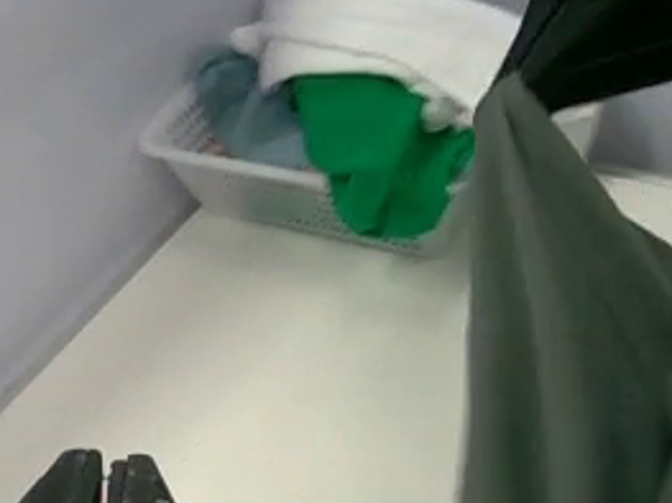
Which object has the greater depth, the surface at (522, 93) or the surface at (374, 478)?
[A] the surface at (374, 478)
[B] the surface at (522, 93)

A

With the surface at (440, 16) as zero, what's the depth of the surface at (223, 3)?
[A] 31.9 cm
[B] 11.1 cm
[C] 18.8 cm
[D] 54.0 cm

C

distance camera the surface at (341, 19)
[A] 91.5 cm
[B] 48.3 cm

A

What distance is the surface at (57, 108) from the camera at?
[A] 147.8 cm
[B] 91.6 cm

B

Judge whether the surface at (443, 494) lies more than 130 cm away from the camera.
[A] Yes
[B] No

B

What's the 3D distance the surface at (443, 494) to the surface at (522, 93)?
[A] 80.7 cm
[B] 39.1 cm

B

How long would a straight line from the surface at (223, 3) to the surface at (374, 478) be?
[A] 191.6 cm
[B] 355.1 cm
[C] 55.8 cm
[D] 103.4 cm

C

